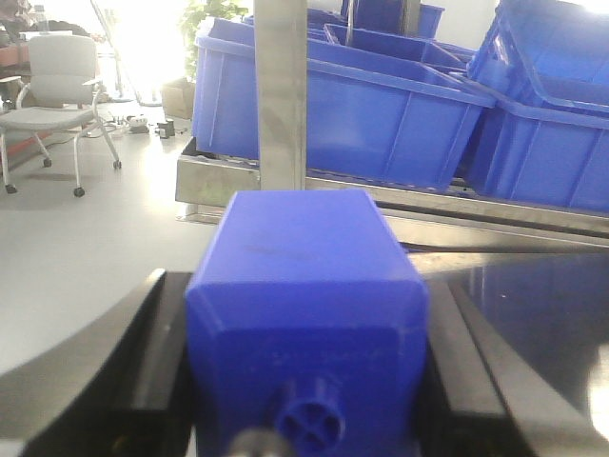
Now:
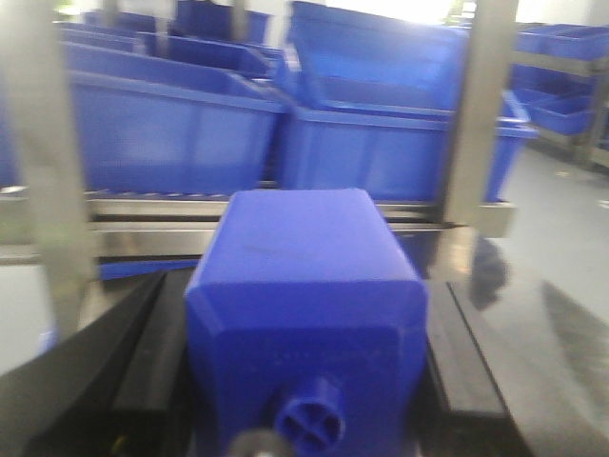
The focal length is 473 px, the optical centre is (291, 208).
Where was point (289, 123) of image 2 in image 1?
[500, 119]
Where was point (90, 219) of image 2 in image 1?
hidden
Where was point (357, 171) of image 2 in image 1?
[568, 176]
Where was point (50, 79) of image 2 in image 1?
[297, 63]
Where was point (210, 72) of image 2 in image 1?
[407, 64]
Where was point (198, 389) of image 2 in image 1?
on the gripper
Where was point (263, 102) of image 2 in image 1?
[472, 95]
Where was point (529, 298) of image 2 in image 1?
out of view
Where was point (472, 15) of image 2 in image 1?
out of view
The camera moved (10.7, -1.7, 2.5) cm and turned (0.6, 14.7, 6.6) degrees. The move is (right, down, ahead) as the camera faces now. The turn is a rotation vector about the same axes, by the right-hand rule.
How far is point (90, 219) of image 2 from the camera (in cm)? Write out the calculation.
Match in image 1: hidden, so can't triangulate
Depth by eye ≈ 64.4 cm
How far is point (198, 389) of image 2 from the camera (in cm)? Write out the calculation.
Match in image 1: it moves with the camera, so can't triangulate
Depth by eye ≈ 8.8 cm
